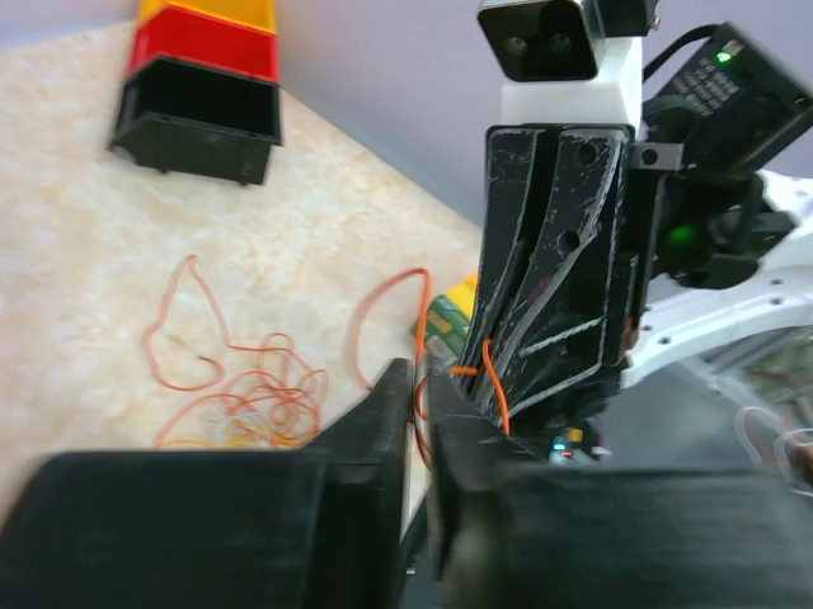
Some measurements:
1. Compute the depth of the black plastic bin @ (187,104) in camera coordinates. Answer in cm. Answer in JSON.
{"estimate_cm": 62.2}
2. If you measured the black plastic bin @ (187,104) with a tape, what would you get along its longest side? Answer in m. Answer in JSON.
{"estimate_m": 0.189}
